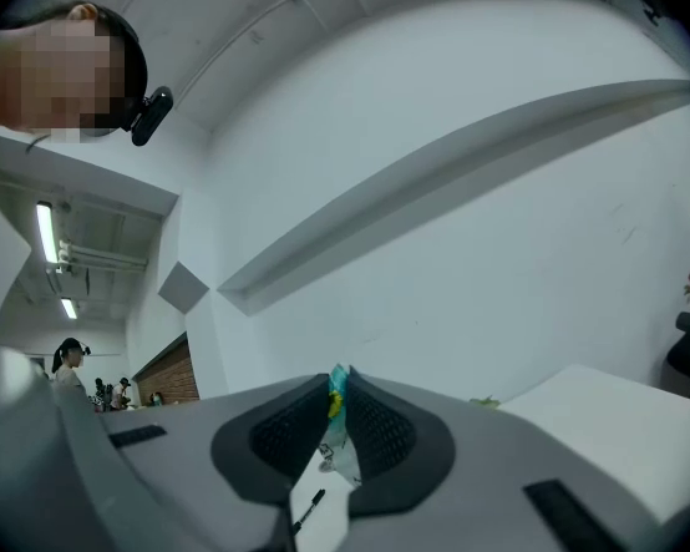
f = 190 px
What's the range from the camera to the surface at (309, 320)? About 74.3 centimeters.
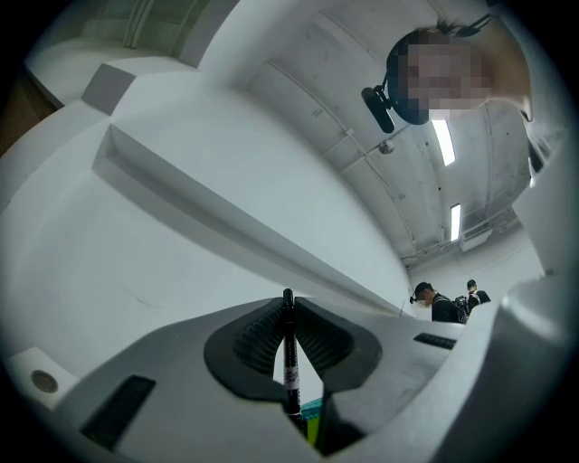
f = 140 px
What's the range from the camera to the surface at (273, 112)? About 135.2 centimeters.
